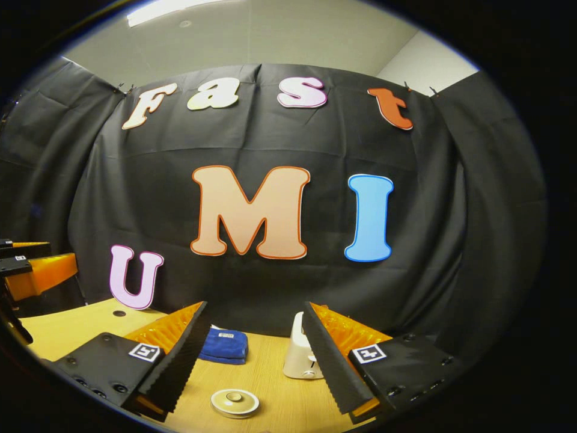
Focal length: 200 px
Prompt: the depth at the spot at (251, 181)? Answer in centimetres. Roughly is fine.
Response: 60 centimetres from the camera.

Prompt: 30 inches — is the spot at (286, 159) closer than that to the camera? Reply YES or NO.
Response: YES

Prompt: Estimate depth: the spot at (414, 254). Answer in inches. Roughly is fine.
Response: Its depth is about 21 inches.

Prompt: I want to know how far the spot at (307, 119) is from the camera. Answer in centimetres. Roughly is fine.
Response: Approximately 65 centimetres.

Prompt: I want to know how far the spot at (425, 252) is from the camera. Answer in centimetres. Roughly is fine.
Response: Roughly 54 centimetres from the viewpoint.

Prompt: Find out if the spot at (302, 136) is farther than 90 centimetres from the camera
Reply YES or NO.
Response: NO

